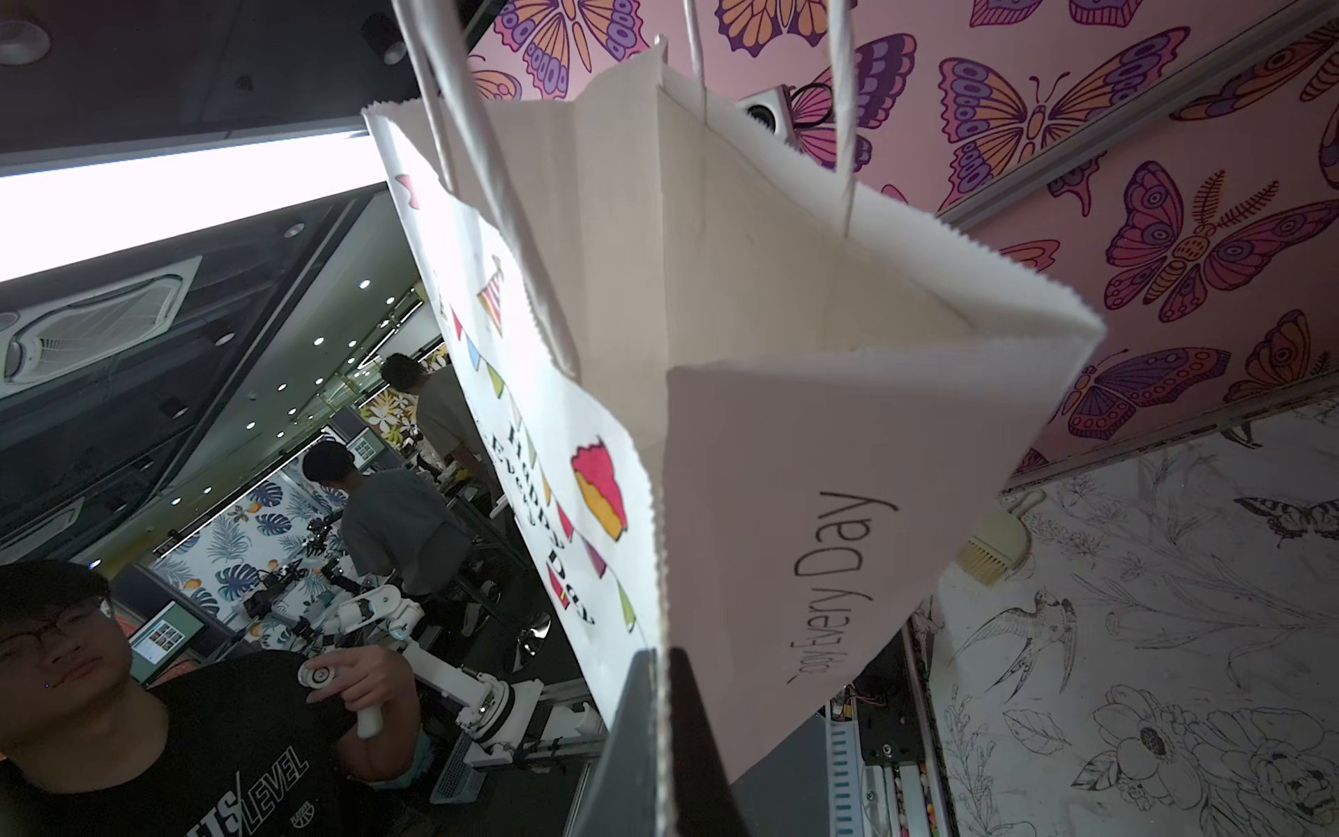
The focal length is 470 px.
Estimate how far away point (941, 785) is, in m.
0.521
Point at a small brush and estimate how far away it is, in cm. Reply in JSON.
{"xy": [994, 543], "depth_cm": 67.4}
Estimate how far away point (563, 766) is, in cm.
88.3
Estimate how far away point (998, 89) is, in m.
0.544
